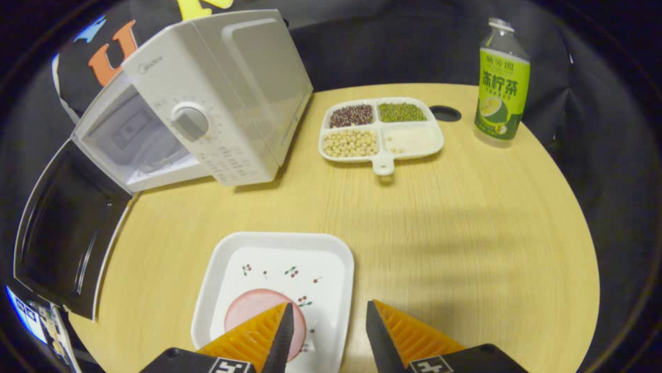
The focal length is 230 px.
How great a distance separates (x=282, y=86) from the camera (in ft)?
0.96

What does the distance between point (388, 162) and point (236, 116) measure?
0.533ft

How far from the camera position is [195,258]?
0.745 feet

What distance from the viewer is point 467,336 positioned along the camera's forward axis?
111 millimetres

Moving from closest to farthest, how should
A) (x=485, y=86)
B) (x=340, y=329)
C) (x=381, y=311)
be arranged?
(x=381, y=311), (x=340, y=329), (x=485, y=86)

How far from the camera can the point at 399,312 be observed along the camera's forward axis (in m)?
0.11

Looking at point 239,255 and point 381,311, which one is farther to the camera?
point 239,255

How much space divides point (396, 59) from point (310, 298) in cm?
58.2

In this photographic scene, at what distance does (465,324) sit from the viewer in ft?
0.39

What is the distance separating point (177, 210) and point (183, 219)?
0.04m

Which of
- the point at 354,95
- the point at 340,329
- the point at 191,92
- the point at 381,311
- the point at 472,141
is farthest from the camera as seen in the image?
the point at 354,95

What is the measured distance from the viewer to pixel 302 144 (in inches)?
12.96

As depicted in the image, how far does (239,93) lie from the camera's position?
19.5cm

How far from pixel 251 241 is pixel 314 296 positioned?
0.09 m

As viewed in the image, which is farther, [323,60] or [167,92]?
[323,60]

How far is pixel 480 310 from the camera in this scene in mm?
123

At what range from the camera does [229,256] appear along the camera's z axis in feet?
0.69

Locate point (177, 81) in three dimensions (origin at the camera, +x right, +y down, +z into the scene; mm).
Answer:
(-134, -116, 145)

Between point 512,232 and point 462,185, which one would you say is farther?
point 462,185

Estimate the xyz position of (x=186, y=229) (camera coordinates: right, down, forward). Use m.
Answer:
(-0.207, 0.062, 0.266)

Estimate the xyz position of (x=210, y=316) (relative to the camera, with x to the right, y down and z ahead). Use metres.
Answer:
(-0.121, 0.141, 0.162)

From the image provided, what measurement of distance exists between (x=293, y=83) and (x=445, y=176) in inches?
11.04

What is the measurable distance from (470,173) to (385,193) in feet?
0.35
